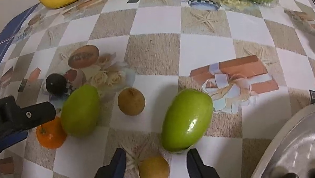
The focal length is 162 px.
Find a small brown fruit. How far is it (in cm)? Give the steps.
Pixel: (154, 170)
Edge pixels: (139, 175), (169, 165)
Span in pixels = sqrt((169 - 139)^2 + (175 - 165)^2) = 32 px
True span ≈ 2.5 cm
Distance = focal length * true span / span in pixels = 162 * 2.5 / 32 = 12.7 cm
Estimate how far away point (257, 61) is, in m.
0.156
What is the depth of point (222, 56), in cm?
16.4
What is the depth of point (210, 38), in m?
0.174
